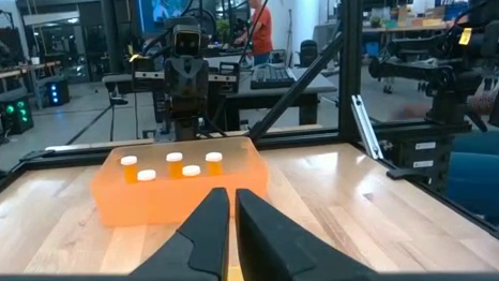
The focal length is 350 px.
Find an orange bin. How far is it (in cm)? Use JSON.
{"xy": [153, 202], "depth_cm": 48.1}
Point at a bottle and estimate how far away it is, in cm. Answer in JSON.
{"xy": [175, 157], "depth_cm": 58.2}
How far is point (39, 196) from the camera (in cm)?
61.9
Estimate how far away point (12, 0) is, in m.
5.009
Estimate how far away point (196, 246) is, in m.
0.068
